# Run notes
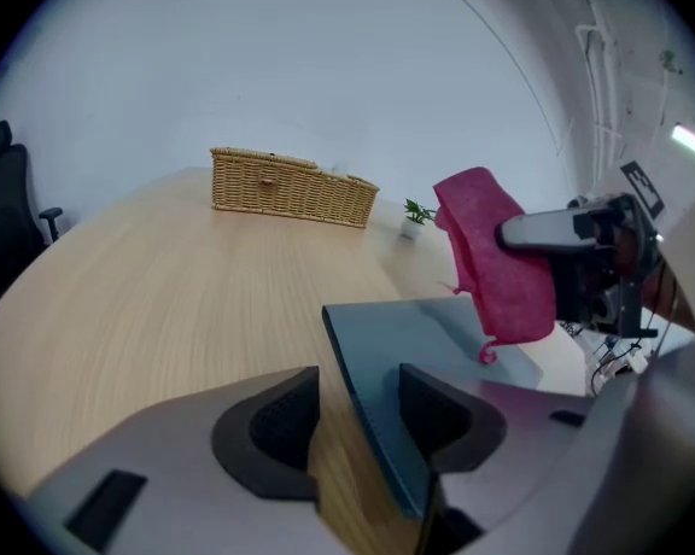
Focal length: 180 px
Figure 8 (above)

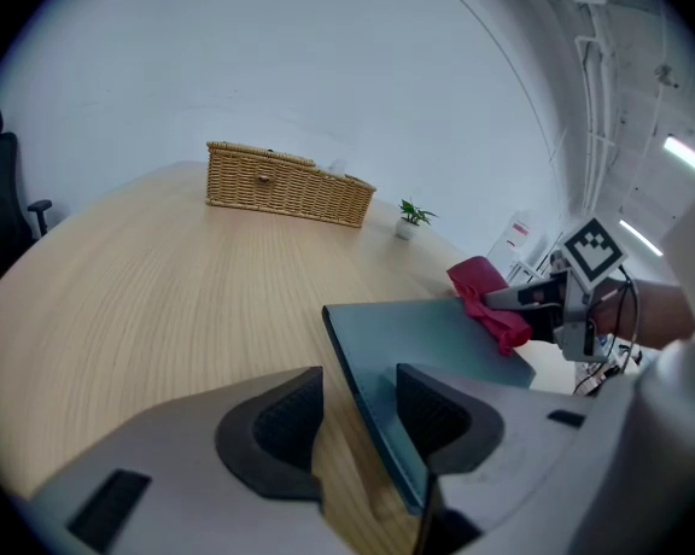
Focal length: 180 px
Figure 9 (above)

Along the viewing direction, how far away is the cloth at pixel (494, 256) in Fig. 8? 11.6 centimetres
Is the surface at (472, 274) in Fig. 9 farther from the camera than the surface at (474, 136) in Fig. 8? no
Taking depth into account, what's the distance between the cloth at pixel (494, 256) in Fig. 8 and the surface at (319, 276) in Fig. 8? 17.2 centimetres
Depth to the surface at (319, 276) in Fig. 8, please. 20.7 centimetres
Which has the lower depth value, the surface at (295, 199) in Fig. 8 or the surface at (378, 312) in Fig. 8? the surface at (378, 312) in Fig. 8
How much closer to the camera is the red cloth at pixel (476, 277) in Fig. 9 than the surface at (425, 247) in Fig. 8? 17.4 centimetres
